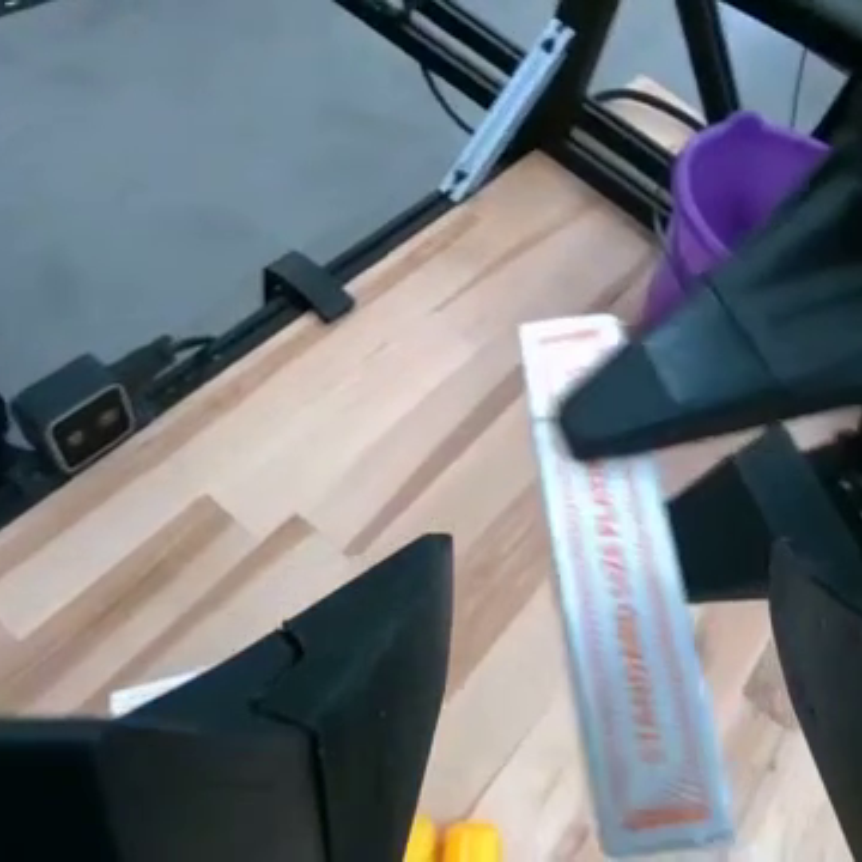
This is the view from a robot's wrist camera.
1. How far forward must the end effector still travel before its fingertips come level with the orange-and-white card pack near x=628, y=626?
Approx. 0.4 inches
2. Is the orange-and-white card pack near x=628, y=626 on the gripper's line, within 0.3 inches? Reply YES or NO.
NO
